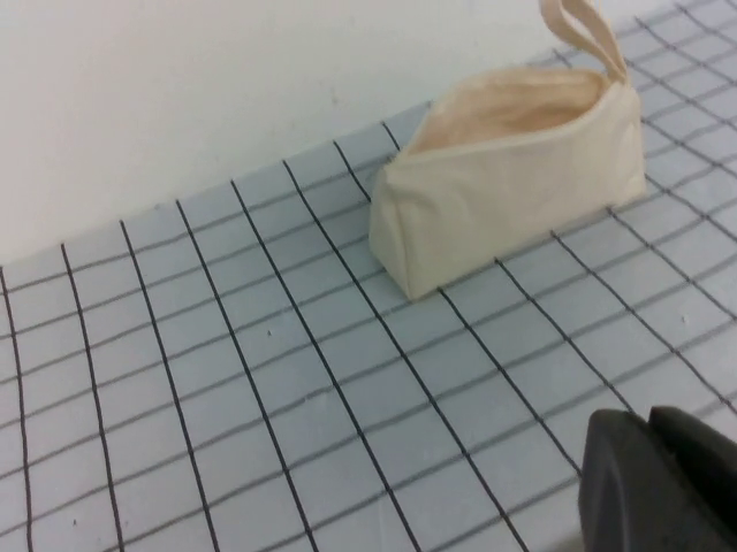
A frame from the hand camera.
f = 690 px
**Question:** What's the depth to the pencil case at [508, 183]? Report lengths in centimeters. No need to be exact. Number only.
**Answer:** 44

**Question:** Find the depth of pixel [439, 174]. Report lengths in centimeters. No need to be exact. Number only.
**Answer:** 43

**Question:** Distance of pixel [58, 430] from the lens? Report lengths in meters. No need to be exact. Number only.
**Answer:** 0.45

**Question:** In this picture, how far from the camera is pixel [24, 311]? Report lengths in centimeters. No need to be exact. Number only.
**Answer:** 54

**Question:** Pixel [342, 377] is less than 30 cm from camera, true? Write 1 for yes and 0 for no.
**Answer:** 0

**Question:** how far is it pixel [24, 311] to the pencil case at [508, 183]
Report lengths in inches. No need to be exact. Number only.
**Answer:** 15

